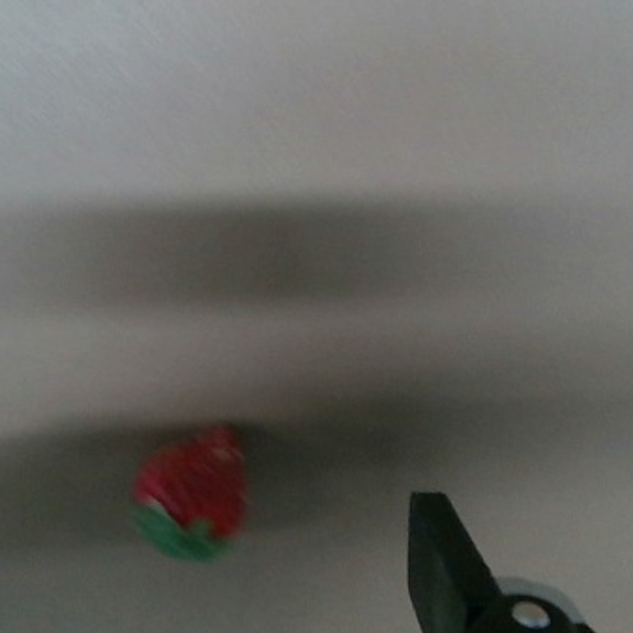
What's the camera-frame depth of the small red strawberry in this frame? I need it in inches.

about 7.7 in

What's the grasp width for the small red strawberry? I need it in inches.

about 1.2 in

